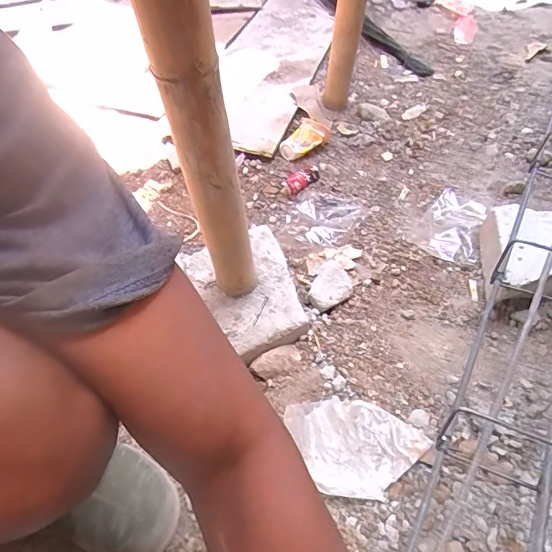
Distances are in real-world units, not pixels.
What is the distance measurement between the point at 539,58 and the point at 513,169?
0.38 m

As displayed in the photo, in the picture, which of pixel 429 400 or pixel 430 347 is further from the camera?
pixel 430 347

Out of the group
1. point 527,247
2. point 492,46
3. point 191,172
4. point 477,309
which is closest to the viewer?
point 191,172

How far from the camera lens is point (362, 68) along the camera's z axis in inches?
40.84

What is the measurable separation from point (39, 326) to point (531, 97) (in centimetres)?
107.9

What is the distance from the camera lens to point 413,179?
825 mm

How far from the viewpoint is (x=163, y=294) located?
0.20 metres

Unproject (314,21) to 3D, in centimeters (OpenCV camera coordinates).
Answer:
(10.0, -66.2, 111.5)

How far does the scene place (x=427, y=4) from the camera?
1.15 metres

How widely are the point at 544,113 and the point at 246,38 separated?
725mm

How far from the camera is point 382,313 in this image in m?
0.67

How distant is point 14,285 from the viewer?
6.33 inches

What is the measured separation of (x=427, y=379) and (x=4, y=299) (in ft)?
1.82

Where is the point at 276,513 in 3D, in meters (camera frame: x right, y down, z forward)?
(0.000, 0.122, 0.218)

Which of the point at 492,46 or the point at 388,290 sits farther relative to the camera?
the point at 492,46

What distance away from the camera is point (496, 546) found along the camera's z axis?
47.1cm

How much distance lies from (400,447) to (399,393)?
0.260 ft

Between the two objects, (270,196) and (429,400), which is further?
(270,196)

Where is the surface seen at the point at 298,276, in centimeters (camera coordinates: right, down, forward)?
(3.6, 0.0, 70.1)

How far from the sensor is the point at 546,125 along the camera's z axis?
0.87m

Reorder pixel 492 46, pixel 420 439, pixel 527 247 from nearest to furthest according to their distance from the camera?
1. pixel 420 439
2. pixel 527 247
3. pixel 492 46

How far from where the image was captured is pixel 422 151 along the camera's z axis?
0.86m

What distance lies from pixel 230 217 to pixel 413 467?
0.38 m
